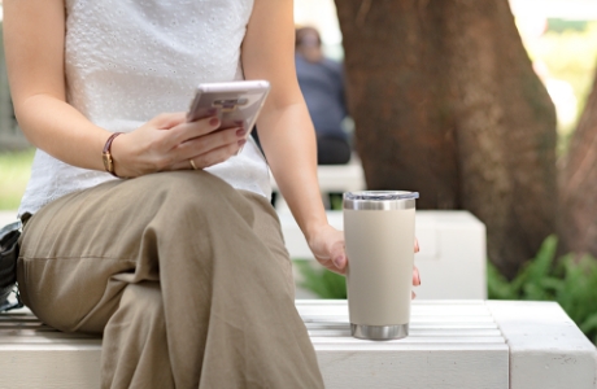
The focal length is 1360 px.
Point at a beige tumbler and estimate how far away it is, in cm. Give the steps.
Location: (379, 262)
Endpoints: (379, 191), (379, 339)
Size in pixels = 339 − 191 = 148 px
Actual size ≈ 18.9 cm
Depth = focal length × actual size / size in pixels = 1360 × 18.9 / 148 = 173.7 cm
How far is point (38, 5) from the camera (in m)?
1.807
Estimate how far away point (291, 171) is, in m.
1.937
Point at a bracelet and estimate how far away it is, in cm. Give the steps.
Location: (109, 154)
Endpoints: (109, 173), (112, 134)
Size in pixels = √((112 − 109)² + (173 − 134)²) = 39 px
Actual size ≈ 4.9 cm
Depth = focal length × actual size / size in pixels = 1360 × 4.9 / 39 = 170.9 cm
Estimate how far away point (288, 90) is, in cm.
200.1
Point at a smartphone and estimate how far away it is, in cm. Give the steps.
Location: (230, 103)
Endpoints: (190, 108), (266, 96)
Size in pixels = √((266 − 190)² + (108 − 96)²) = 77 px
Actual size ≈ 8.7 cm
Depth = focal length × actual size / size in pixels = 1360 × 8.7 / 77 = 153.7 cm
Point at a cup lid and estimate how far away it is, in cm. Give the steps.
Location: (382, 195)
Endpoints: (344, 195), (418, 195)
Size in pixels = 418 − 344 = 74 px
Actual size ≈ 9.3 cm
Depth = focal length × actual size / size in pixels = 1360 × 9.3 / 74 = 170.9 cm
